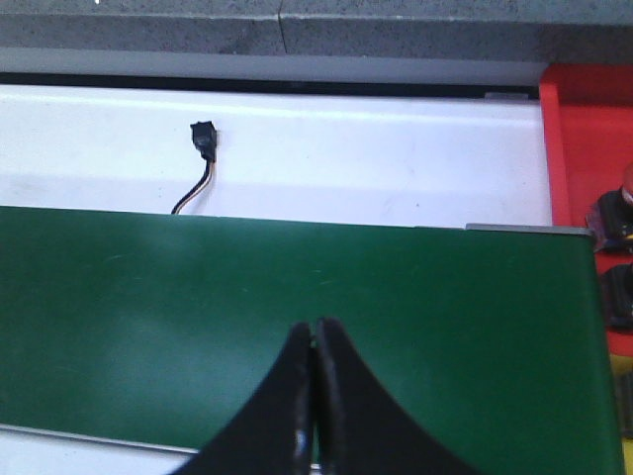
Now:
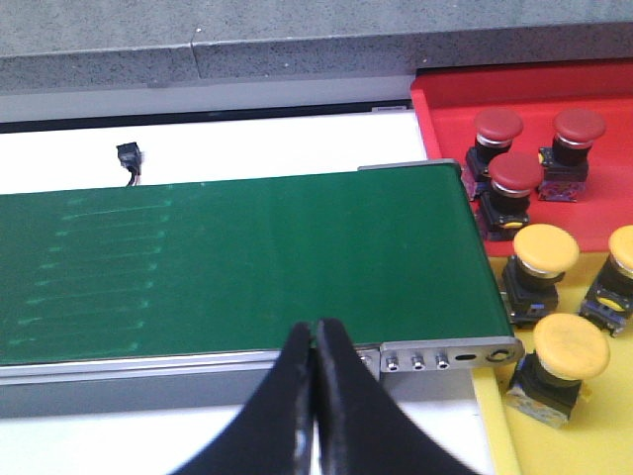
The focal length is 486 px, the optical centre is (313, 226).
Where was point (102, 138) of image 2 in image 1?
[175, 104]
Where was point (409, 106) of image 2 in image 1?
[533, 96]
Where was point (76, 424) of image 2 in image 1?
[148, 459]
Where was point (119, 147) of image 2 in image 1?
[193, 127]
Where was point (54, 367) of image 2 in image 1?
[126, 441]
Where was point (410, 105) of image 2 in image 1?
[535, 96]
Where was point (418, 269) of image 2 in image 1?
[527, 390]
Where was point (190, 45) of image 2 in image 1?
[277, 17]
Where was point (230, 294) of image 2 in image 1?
hidden
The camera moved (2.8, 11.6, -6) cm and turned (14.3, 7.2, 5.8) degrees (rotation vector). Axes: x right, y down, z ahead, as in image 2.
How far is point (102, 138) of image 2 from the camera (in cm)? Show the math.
Match in image 1: (175, 104)
Lens distortion: small
With the camera's turn undone = (175, 104) rotated by (-14.3, -7.2, -5.8) degrees = (105, 243)
Shift in y = 243 - 138 = 105 px
Pixels from centre = 243 - 226 = 17 px
Depth = (focal length × move down - pixels from centre × move ahead) / shift = (486 × 11.6 - 17 × (-6)) / 105 = (5637.6 - (-102)) / 105 = 5739.6 / 105 = 54.7 cm
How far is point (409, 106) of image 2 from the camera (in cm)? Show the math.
Match in image 1: (533, 96)
Lens distortion: small
With the camera's turn undone = (533, 96) rotated by (-14.3, -7.2, -5.8) degrees = (449, 206)
Shift in y = 206 - 106 = 100 px
Pixels from centre = 206 - 226 = -20 px
Depth = (focal length × move down - pixels from centre × move ahead) / shift = (486 × 11.6 - (-20) × (-6)) / 100 = (5637.6 - 120) / 100 = 5517.6 / 100 = 55.2 cm
